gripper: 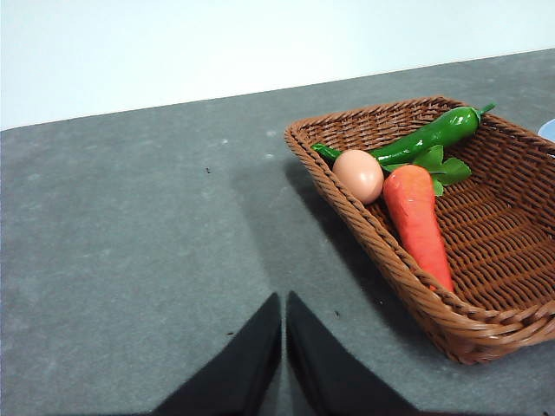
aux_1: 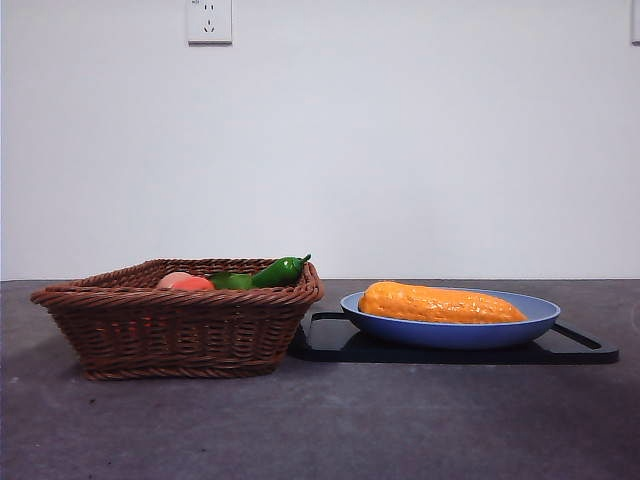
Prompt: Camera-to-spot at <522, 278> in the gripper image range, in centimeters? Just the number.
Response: 27.6

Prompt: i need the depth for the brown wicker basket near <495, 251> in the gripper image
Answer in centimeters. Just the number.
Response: 30.2

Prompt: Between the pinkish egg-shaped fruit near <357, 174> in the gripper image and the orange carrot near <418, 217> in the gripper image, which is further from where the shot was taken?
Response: pinkish egg-shaped fruit

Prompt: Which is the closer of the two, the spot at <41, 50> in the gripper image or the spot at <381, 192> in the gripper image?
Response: spot at <381, 192> in the gripper image

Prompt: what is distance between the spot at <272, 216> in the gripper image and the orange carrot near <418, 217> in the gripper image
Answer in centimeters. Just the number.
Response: 14.6

